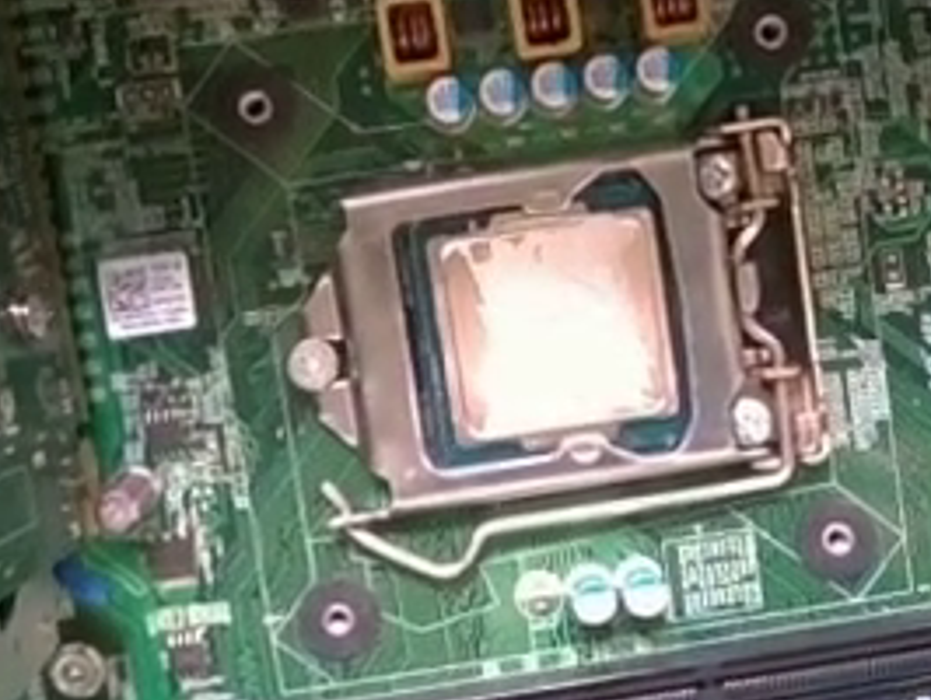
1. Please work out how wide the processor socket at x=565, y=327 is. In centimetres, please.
Around 5 centimetres across.
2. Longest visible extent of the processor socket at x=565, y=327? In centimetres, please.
Best guess, 7 centimetres.
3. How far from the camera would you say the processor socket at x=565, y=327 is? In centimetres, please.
20 centimetres from the camera.
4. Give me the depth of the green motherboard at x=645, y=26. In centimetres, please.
Around 19 centimetres.
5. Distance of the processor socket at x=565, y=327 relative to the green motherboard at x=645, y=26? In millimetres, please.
approx 43 millimetres
